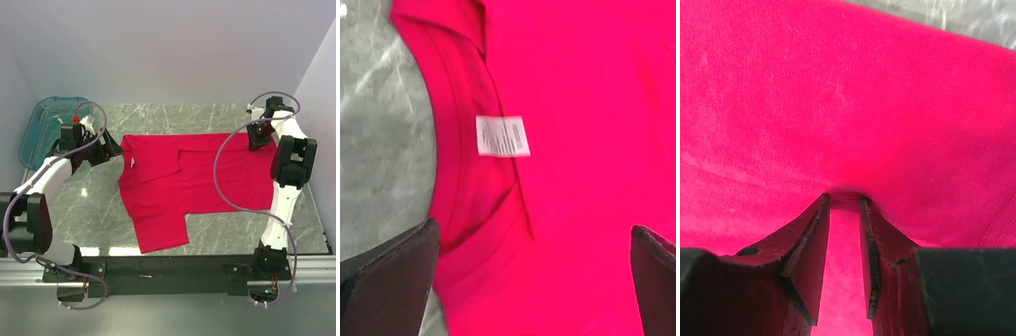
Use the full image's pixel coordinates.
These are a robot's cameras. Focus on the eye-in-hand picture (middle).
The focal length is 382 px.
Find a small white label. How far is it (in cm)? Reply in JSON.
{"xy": [502, 136], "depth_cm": 24.3}
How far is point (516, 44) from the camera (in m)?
0.260
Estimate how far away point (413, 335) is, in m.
0.125
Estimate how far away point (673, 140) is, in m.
0.393
